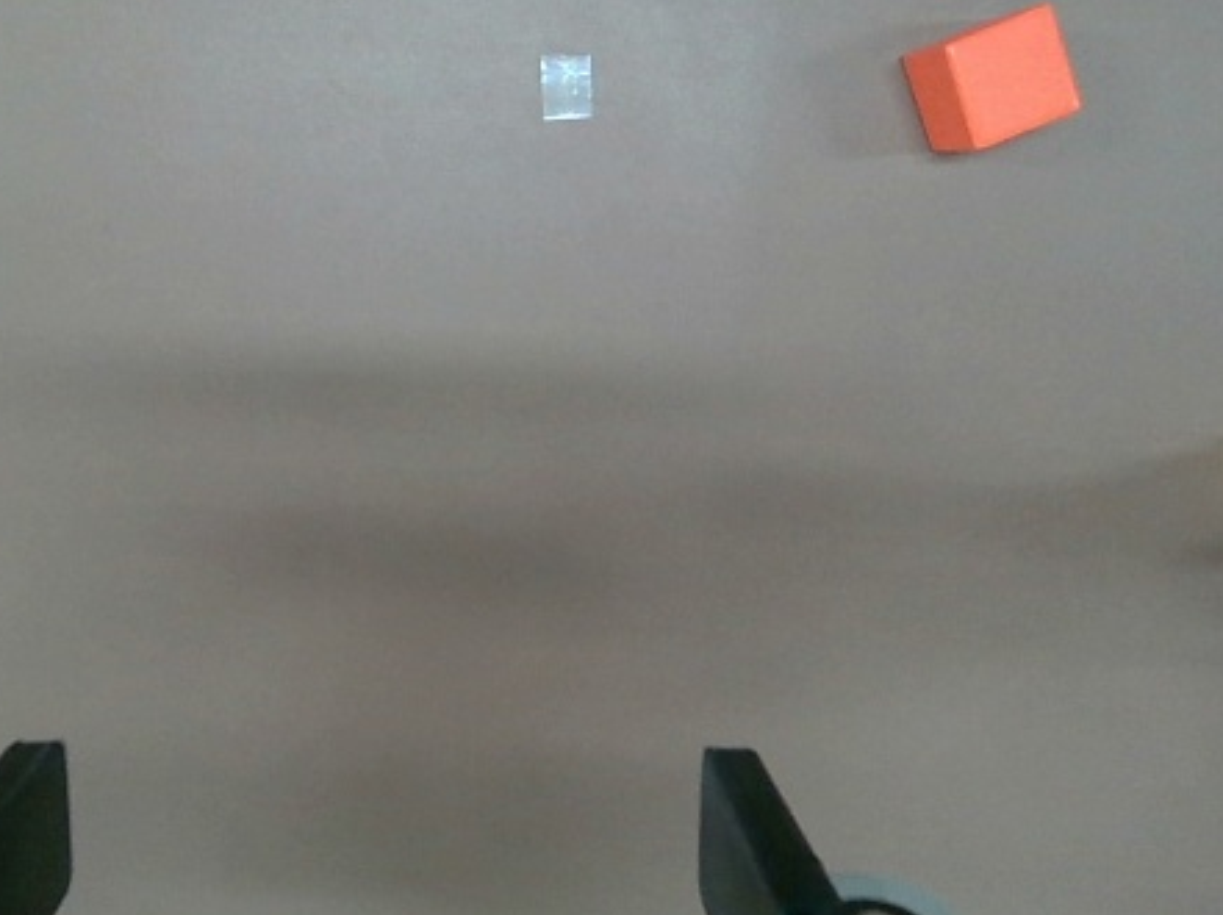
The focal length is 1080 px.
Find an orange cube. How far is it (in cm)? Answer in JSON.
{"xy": [996, 81], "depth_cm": 46.5}
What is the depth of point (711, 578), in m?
0.559
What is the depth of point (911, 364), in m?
0.537
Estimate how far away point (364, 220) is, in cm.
52.7
